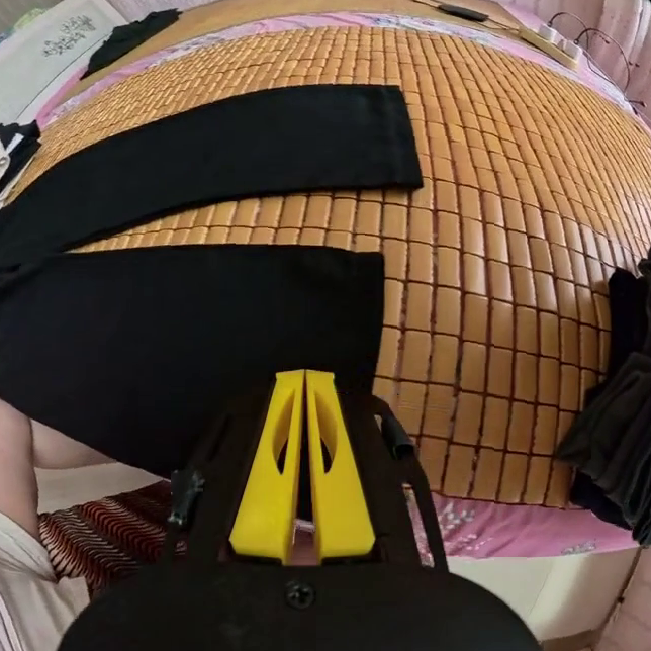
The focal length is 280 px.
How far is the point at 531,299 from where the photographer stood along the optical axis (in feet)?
0.647

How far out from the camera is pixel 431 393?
185mm

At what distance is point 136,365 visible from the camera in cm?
21.3

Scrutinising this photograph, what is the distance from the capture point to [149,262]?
23.9 cm

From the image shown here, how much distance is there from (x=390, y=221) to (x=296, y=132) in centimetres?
15.3

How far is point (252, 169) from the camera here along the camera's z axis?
0.850 ft

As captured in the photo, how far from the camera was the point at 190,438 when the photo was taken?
0.195 m

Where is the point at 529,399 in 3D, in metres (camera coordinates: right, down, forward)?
(0.153, 0.049, 0.175)

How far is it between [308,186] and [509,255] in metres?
0.183

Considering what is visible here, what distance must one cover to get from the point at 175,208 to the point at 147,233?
4.0 cm

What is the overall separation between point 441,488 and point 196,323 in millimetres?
223

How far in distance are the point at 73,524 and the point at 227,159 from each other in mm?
530

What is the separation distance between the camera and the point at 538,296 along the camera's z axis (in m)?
0.197

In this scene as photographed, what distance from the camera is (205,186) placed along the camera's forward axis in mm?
261

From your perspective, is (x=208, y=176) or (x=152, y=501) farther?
(x=152, y=501)

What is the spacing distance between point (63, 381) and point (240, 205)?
26.2 cm

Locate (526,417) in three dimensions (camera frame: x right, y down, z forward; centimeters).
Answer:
(14.9, 6.1, 17.1)

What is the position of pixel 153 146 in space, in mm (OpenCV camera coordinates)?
(-226, -257, 306)

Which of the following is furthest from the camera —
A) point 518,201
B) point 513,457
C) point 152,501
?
point 152,501

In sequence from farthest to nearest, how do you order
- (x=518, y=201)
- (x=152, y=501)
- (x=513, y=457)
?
1. (x=152, y=501)
2. (x=518, y=201)
3. (x=513, y=457)

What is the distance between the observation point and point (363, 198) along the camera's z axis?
0.238 m

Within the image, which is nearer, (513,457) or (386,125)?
(513,457)

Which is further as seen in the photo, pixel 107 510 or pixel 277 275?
pixel 107 510
